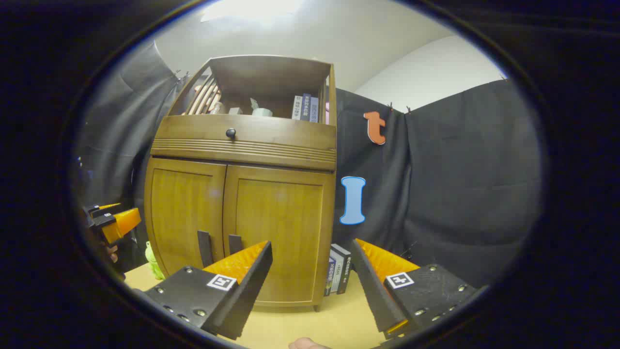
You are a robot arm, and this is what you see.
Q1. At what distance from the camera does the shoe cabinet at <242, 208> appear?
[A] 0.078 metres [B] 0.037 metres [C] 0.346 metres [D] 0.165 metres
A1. [C] 0.346 metres

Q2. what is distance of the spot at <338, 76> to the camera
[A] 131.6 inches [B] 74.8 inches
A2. [B] 74.8 inches

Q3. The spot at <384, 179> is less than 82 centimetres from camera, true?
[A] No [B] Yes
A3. [A] No

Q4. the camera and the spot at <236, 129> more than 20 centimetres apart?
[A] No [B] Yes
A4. [B] Yes

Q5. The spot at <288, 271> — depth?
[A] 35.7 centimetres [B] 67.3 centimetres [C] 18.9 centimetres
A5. [A] 35.7 centimetres

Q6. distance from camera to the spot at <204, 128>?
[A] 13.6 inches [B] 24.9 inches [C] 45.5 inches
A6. [A] 13.6 inches

